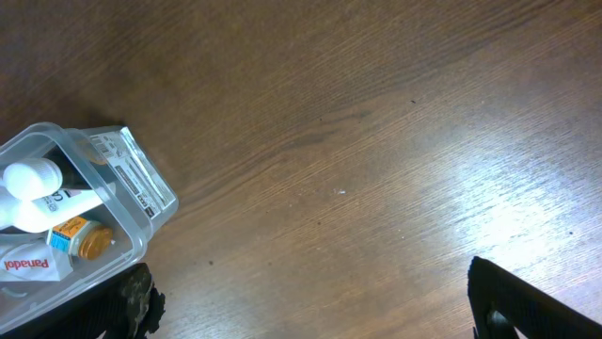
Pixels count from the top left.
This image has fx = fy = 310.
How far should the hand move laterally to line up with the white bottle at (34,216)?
Left by 21.8 centimetres.
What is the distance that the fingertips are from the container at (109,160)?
24.2 centimetres.
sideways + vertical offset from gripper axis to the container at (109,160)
Left by 16.7 centimetres, then down by 3.3 centimetres.
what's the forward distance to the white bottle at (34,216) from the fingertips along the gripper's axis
13.7 centimetres.
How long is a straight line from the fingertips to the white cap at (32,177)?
23.6 centimetres.
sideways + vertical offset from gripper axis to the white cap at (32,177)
Left by 19.7 centimetres, then down by 2.8 centimetres.
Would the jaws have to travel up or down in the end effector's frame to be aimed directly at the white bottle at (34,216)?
Down.
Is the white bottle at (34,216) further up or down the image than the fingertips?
Up.
